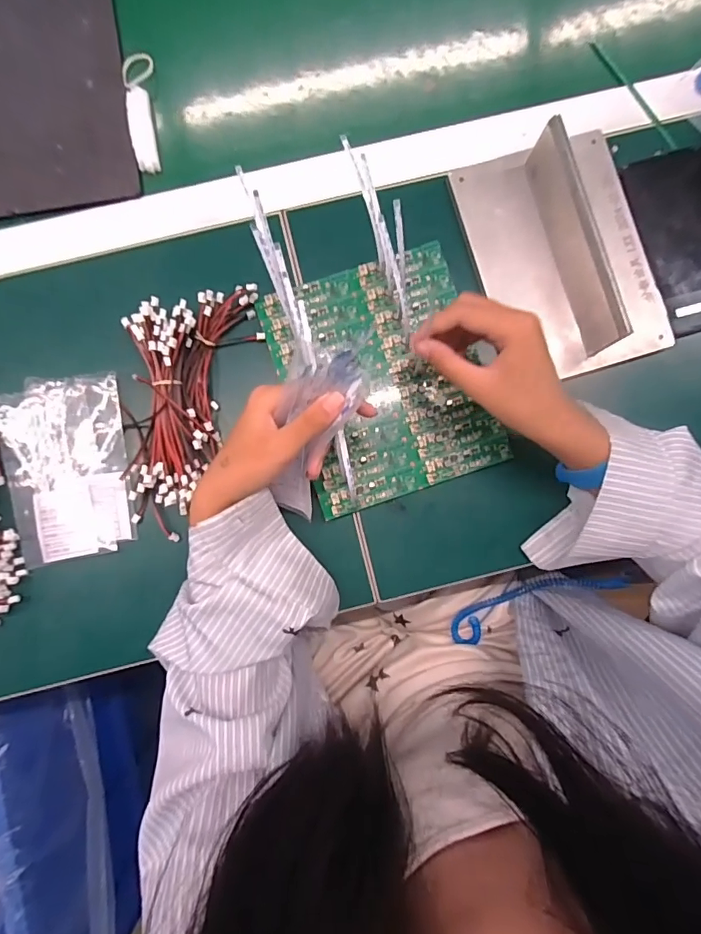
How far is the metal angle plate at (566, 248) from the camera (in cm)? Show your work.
Opposite edges: (551, 118), (636, 358)
Actual size ≈ 20.6 cm
Size in pixels = √((636 - 551)² + (358 - 118)²) = 255 px
Focal length ≈ 470 px
Distance = focal length × actual size / size in pixels = 470 × 20.6 / 255 = 38.0 cm
